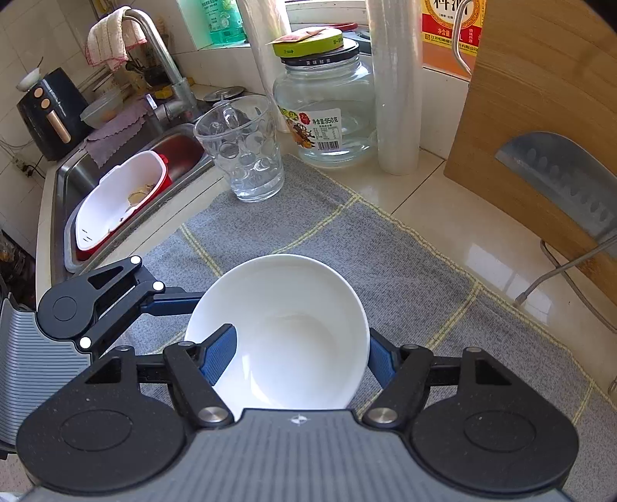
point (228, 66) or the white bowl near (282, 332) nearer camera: the white bowl near (282, 332)
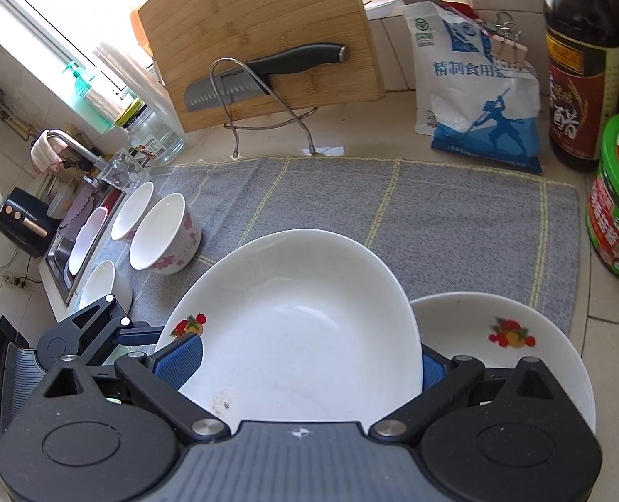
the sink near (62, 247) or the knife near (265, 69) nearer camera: the knife
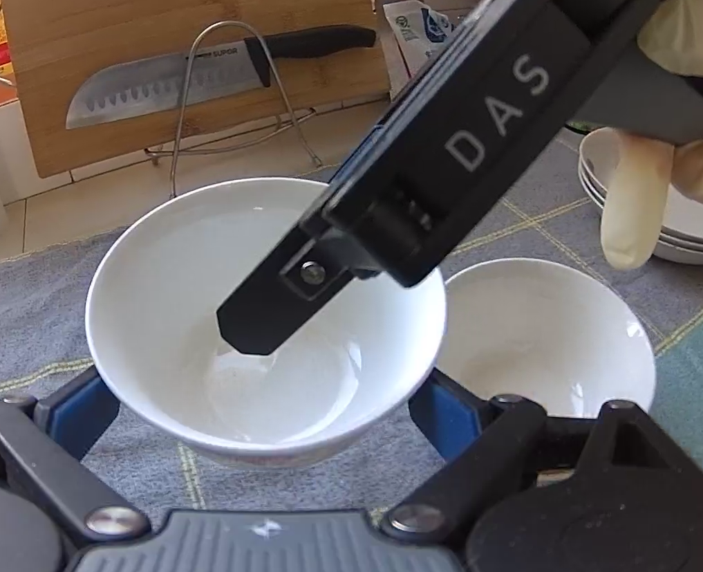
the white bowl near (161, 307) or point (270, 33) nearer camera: the white bowl near (161, 307)
